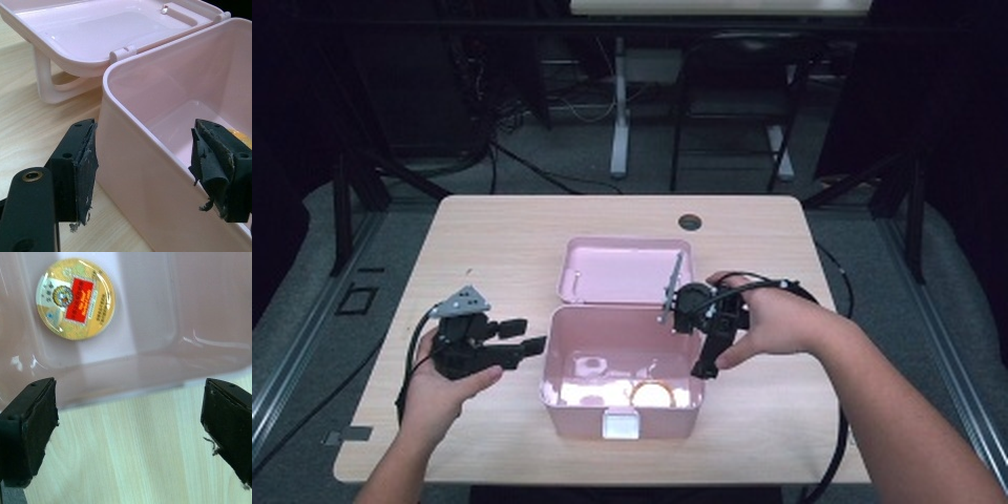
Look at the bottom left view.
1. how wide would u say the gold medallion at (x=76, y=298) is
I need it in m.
I'd estimate 0.068 meters.
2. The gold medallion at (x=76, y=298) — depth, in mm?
That's 199 millimeters.
